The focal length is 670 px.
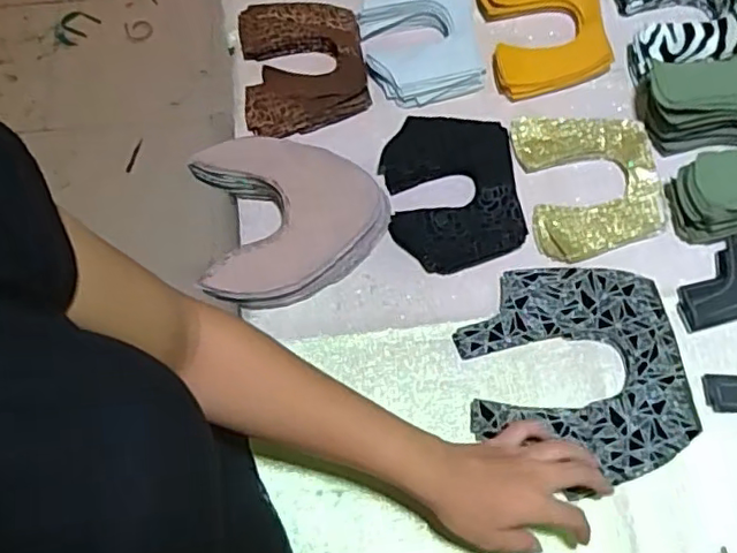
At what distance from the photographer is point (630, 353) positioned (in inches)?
23.53

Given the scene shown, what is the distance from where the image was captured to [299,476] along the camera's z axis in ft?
1.904

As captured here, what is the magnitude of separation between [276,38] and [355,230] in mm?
281

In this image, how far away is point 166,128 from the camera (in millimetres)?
1737

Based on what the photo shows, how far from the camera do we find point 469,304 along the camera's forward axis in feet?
2.079

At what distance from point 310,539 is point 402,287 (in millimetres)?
243

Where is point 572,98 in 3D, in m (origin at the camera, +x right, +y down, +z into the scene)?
(0.228, -0.199, 0.746)

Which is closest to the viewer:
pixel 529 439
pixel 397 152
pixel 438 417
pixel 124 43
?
pixel 529 439

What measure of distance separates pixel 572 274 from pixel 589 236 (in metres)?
0.060

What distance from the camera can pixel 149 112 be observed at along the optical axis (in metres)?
1.757

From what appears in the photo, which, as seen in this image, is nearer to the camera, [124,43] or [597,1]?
[597,1]

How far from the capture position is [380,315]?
64.0cm

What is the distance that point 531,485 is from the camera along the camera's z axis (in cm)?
48.4

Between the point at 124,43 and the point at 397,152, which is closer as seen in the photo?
the point at 397,152

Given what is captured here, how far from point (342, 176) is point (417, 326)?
0.525 feet

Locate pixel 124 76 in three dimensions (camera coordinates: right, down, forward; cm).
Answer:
(-65.4, -53.7, 179.5)

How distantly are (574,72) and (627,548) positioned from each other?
1.580 feet

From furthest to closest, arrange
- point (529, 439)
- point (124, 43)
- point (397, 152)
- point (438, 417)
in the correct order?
point (124, 43) → point (397, 152) → point (438, 417) → point (529, 439)

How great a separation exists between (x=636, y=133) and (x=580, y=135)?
0.058m

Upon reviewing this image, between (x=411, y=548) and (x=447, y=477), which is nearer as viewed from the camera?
(x=447, y=477)

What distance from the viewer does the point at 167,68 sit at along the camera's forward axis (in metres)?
1.782

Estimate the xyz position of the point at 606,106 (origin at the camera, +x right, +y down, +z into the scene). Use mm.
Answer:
(267, -191, 751)

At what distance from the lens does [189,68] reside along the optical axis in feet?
5.837
